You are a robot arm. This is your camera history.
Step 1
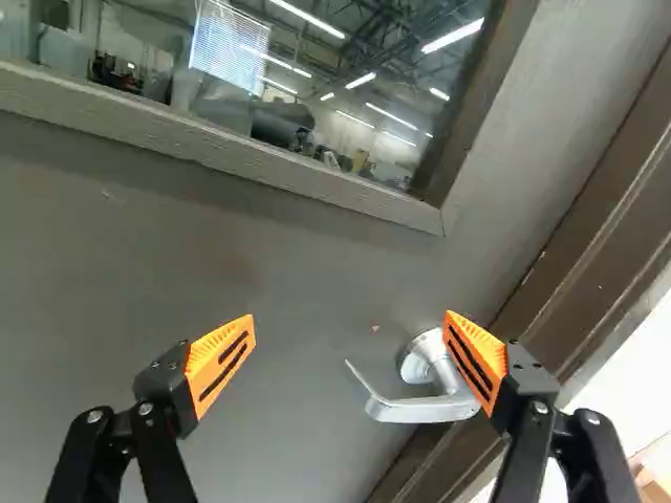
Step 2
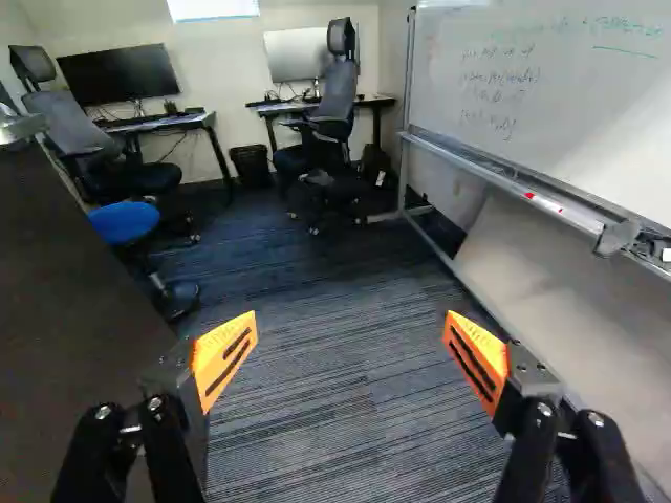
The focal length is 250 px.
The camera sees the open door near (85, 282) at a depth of 0.541 m.
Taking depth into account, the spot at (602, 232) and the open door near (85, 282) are 1.176 m apart.
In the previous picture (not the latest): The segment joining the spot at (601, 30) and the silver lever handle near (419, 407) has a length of 0.338 m.
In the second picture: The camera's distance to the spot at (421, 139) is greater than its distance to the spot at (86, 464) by 1.317 m.
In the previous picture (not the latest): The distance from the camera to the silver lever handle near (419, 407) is 0.221 m.
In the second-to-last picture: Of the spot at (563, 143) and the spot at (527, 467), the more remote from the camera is the spot at (563, 143).
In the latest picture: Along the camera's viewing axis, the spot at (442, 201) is 1.854 m out.
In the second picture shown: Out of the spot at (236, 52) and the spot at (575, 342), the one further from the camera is the spot at (236, 52).
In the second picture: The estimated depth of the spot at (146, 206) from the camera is 1.162 m.
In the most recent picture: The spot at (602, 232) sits 0.571 m from the camera.
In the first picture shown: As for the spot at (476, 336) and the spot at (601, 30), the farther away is the spot at (601, 30).
